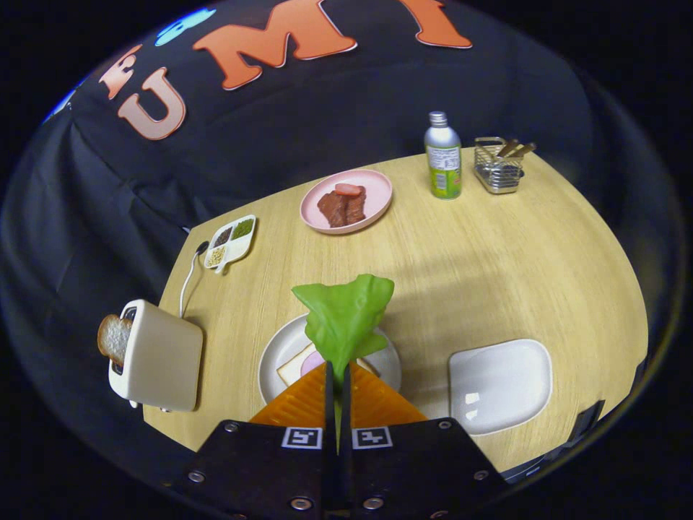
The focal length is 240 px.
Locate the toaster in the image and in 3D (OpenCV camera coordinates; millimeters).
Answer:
[159,357], at (-304, 180, 264)

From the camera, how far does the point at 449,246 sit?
1.163 feet

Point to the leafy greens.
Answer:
(345, 318)

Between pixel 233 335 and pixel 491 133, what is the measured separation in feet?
2.688

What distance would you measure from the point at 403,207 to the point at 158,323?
51.1cm

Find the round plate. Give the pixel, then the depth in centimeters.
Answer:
(276, 354), 31.0 centimeters

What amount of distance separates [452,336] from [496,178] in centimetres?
32.9

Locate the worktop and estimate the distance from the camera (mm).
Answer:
[484, 268], 307 mm

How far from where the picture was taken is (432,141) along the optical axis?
32.2cm

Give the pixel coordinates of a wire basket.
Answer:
[498, 168]

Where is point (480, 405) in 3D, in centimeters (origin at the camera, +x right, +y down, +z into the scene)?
(16.2, 19.4, 19.4)

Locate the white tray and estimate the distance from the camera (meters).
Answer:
(499, 385), 0.200 meters

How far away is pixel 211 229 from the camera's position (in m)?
0.671

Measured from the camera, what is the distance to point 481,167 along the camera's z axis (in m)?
0.384

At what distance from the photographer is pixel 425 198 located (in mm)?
443

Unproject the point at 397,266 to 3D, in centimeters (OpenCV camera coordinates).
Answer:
(8.0, 1.2, 36.7)

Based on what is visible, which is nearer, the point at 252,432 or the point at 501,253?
the point at 252,432

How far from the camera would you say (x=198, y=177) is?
708 mm

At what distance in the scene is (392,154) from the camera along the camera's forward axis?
588 mm

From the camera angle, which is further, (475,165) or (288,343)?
(475,165)

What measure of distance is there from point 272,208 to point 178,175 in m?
0.507

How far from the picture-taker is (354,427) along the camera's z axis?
0.072 metres
